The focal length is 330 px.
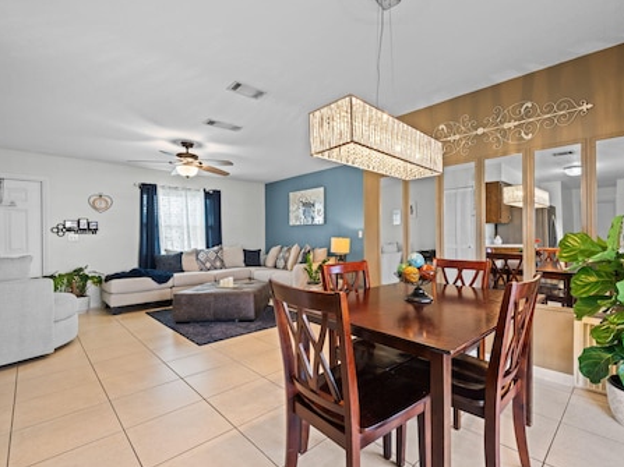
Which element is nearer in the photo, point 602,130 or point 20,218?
point 602,130

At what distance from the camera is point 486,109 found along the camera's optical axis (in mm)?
2827

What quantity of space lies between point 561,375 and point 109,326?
4907 millimetres

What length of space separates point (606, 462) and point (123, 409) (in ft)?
9.29

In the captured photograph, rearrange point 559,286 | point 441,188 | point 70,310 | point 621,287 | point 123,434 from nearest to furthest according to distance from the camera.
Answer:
point 621,287, point 123,434, point 559,286, point 441,188, point 70,310

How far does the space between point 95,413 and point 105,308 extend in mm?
3690

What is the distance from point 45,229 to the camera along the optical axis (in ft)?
18.0

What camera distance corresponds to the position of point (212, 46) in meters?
2.39

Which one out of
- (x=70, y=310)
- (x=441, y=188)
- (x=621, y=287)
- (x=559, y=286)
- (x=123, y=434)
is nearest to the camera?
(x=621, y=287)

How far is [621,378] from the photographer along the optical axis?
1.73 m

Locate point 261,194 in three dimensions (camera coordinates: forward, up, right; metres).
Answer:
(8.01, 0.94, -1.13)

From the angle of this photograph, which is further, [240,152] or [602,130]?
[240,152]

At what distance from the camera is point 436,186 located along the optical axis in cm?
320

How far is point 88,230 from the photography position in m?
5.84

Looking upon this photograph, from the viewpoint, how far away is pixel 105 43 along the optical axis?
2425 mm

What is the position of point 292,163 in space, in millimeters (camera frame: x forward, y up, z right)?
(5925, 1253, -300)

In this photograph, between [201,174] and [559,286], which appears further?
[201,174]

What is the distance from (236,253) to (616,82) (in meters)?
6.21

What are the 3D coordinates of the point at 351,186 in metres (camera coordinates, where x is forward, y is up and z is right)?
(5.92, 0.87, 0.76)

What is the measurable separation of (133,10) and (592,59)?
10.2 ft

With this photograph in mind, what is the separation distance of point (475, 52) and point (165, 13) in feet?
6.81

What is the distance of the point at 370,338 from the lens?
1.32 m

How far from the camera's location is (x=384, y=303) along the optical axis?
1810 millimetres
